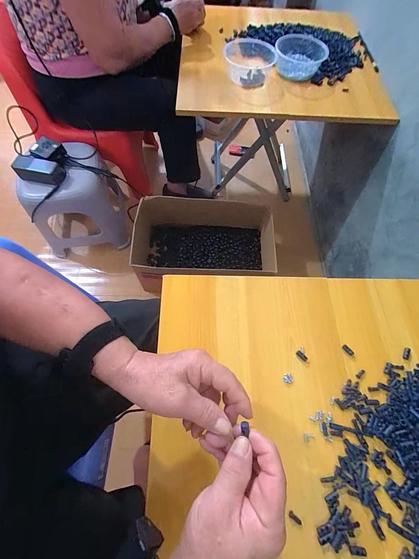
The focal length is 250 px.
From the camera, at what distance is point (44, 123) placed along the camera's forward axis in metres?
0.913

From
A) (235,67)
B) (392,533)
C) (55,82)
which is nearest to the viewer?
(392,533)

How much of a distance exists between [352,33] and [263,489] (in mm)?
1218

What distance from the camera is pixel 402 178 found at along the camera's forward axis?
640 millimetres

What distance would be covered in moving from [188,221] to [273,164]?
0.450m

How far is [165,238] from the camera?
3.536 ft

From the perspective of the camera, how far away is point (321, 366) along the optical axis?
1.269ft

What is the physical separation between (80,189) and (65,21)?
45.3 centimetres

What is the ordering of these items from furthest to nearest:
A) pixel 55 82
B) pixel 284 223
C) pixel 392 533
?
1. pixel 284 223
2. pixel 55 82
3. pixel 392 533

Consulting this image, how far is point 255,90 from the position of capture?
0.711m

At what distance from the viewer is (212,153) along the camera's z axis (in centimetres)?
134.5

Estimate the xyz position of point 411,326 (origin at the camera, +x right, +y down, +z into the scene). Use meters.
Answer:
(0.339, 0.079, 0.415)

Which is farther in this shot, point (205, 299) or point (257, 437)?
point (205, 299)

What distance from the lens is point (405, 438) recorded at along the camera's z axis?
0.338m

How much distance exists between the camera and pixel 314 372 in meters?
0.382

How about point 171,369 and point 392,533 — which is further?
point 392,533

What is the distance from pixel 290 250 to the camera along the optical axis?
3.514 ft

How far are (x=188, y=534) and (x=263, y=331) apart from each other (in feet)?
0.855

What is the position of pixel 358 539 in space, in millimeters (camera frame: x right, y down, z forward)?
(182, 316, 301)

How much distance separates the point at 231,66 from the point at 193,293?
2.217ft

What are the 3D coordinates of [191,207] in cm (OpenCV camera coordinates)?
(-6.9, -28.0, 95.7)

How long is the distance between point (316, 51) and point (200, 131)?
830mm

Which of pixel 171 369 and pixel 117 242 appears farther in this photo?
pixel 117 242
